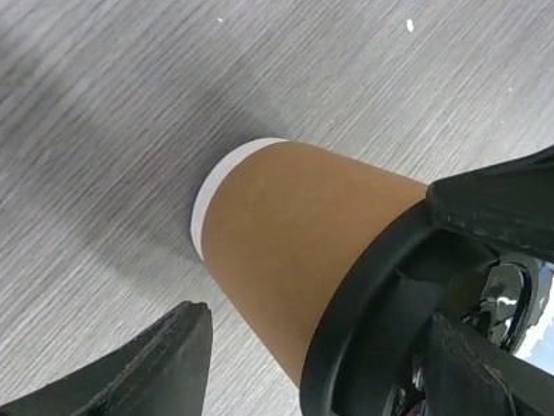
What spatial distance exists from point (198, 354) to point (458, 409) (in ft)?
0.20

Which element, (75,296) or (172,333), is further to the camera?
(75,296)

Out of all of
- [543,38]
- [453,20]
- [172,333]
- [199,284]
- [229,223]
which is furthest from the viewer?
[543,38]

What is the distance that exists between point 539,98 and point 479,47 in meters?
0.08

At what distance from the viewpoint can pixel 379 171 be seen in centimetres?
17.3

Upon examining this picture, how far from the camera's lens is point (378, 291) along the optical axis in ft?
0.43

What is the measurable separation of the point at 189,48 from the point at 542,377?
153 mm

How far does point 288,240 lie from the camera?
6.22 inches

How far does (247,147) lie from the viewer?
21.4 cm

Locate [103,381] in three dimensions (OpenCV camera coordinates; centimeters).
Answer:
(-2.8, 2.8, 9.1)

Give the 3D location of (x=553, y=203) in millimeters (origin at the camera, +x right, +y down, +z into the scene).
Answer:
(61, -1, 118)

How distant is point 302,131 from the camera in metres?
0.23

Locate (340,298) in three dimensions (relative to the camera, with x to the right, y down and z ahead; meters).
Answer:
(0.016, 0.022, 0.134)

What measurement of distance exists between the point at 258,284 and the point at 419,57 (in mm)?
152

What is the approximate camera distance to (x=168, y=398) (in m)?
0.10

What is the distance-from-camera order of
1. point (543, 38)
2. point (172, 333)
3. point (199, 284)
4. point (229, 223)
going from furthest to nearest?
point (543, 38)
point (199, 284)
point (229, 223)
point (172, 333)

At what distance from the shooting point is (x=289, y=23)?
21.3 centimetres

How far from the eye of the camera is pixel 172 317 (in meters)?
0.13

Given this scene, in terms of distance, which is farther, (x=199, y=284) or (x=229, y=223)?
(x=199, y=284)

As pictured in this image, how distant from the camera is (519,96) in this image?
31.9cm

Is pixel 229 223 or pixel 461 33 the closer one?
pixel 229 223

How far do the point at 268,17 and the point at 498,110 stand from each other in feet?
0.55

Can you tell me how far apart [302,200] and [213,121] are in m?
0.06
